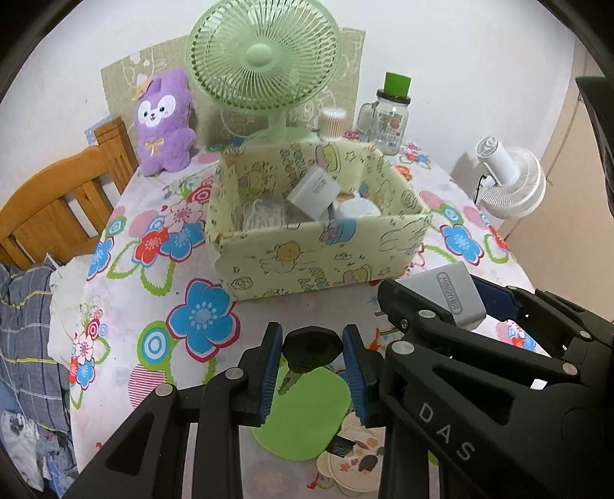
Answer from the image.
Q1. When you look at this photo, can you tell me which of the two, the black-headed key @ (311, 350) or the purple plush @ (163, 123), is positioned farther away from the camera that took it?
A1. purple plush

Q2. Taking 100 mm as the threshold, is pixel (368, 461) beyond it from the camera? True or false?
A2. true

Q3. Please report how much more distance separates the camera from the cotton swab tub @ (333, 122) than from the green mat @ (303, 415). Report lengths in millimeters.
A3. 266

Q4. Is pixel (432, 308) less than 50 mm away from where the picture was taken? True or false?
A4. false

Q5. does the yellow cartoon-print fabric box @ (319, 265) sit further than 380 mm away from the lens
True or false?
A5. false

Q6. Guess how far pixel (423, 209) is from the lens. Report lengths in millimeters.
A6. 201

Q7. Is it pixel (293, 174) or pixel (263, 296) that's farther from the camera?
A7. pixel (293, 174)

Q8. quick q: pixel (310, 231) under 80 mm from the cam? True or false?
A8. false

